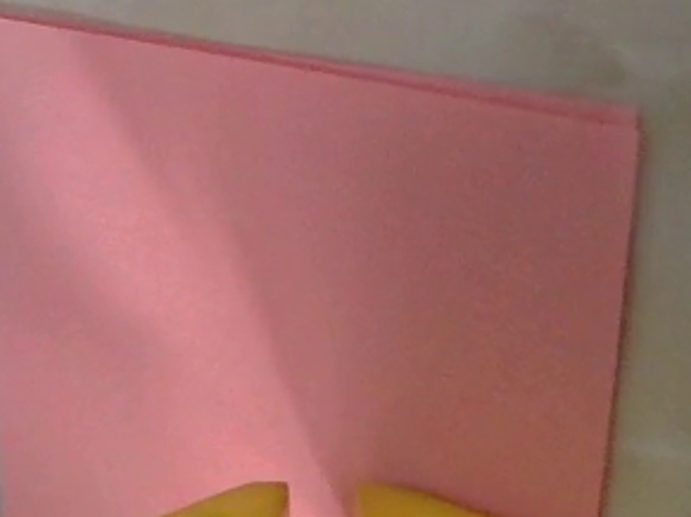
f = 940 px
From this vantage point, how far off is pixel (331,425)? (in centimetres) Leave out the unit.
9.7
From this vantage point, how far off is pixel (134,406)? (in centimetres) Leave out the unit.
12.2
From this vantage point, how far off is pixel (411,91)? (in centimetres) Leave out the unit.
7.8
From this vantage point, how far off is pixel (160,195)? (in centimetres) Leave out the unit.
10.6
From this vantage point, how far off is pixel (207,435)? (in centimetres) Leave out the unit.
11.2
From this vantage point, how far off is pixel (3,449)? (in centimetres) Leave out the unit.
15.4
